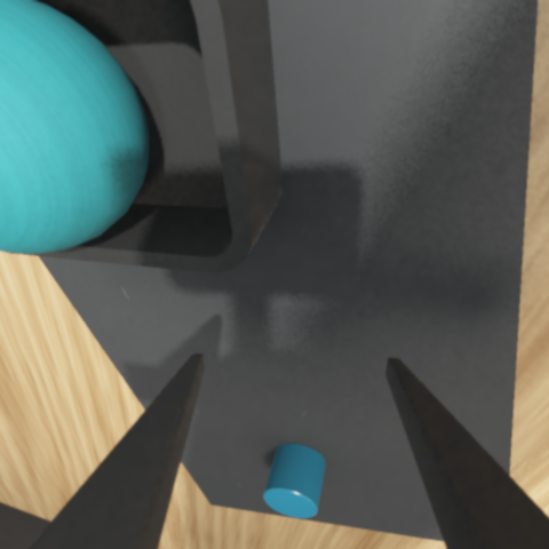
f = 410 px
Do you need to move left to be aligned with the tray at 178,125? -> Yes
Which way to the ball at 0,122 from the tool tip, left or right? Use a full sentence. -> Compared with the jaws, the ball at 0,122 is off to the left.
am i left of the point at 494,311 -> Yes
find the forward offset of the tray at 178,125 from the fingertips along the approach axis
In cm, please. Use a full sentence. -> The forward distance from the fingertips along the gripper's pointing direction to the tray at 178,125 is 4.9 centimetres.
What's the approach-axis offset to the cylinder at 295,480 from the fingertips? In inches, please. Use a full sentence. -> Projected onto the approach axis, the distance from the fingertips to the cylinder at 295,480 comes to 2.4 inches.
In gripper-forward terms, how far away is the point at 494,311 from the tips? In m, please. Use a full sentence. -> The forward offset of the point at 494,311 from the gripper's fingertips along the approach axis is 0.037 metres.
